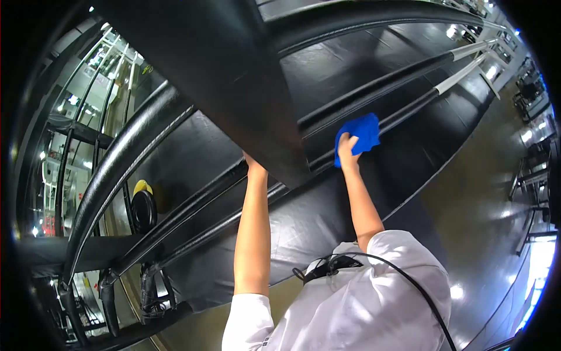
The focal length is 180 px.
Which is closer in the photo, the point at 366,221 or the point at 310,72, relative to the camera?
the point at 366,221

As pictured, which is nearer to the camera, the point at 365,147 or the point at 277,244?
the point at 365,147

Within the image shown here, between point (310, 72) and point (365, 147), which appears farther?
point (310, 72)

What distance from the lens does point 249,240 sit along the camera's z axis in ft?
1.201

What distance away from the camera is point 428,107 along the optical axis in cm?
108.9

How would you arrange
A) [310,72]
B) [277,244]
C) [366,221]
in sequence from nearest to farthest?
[366,221] → [277,244] → [310,72]

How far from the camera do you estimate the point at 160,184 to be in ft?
4.451

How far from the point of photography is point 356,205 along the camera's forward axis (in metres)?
0.508

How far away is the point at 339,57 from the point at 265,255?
1.601 m

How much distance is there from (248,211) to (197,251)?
1000 mm

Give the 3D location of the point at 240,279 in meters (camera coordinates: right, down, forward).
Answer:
(-0.101, 0.200, 0.337)

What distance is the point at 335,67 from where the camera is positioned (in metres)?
1.191

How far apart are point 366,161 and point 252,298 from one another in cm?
140.9

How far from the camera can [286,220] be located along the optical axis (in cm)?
111.8

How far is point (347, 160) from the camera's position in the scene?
0.527 metres

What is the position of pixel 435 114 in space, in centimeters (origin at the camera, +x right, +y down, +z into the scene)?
(126.8, -60.0, 106.4)

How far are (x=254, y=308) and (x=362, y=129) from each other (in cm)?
54.2

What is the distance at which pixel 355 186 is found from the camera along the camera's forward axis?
515mm

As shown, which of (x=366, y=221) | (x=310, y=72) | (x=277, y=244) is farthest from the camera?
(x=310, y=72)

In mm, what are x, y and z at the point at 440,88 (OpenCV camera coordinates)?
(900, -566, 650)

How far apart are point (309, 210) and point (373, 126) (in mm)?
742

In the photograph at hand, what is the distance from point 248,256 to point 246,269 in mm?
31

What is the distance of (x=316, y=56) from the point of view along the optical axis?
1298 mm
